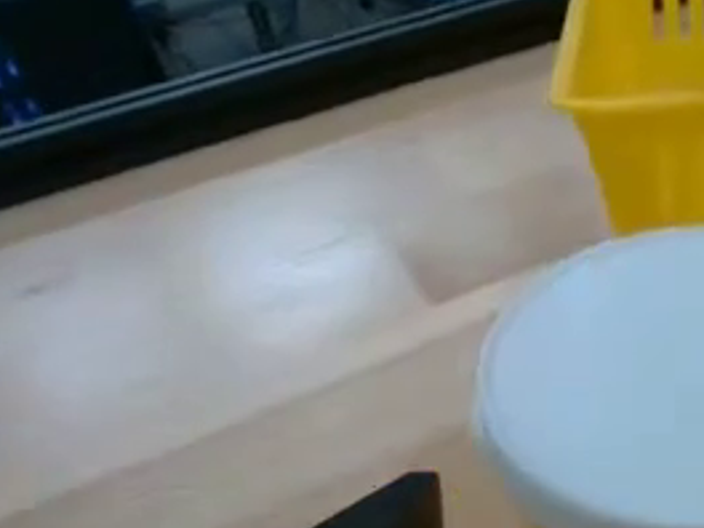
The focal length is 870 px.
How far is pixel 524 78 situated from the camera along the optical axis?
317 mm

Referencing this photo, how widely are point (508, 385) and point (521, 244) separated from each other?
0.15 m

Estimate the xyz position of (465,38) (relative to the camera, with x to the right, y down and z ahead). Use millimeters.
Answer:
(45, -87, 344)

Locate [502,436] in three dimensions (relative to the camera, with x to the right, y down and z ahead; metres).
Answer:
(0.012, 0.014, 0.070)

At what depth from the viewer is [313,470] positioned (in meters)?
0.17

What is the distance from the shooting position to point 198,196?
11.51 inches

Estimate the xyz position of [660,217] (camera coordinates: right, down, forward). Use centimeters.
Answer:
(5.7, -0.9, 15.4)

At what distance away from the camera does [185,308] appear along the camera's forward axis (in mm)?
236

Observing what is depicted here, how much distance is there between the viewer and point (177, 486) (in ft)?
0.58

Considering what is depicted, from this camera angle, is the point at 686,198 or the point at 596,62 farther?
the point at 596,62

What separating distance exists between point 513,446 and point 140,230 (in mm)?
226

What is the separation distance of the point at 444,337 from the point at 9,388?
0.10 meters

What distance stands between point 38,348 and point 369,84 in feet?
0.54

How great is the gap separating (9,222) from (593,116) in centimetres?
21.9

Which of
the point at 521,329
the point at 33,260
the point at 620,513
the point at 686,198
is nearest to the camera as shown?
the point at 620,513

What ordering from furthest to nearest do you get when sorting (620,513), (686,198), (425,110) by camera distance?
(425,110) → (686,198) → (620,513)

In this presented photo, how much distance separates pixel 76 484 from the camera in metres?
0.19

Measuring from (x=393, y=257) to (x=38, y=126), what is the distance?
0.16 meters

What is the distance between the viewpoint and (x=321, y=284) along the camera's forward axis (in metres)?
0.23

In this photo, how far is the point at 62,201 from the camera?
1.022 feet

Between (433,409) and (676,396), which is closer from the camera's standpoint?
(676,396)

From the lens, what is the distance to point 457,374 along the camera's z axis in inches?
7.25

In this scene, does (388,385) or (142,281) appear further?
(142,281)
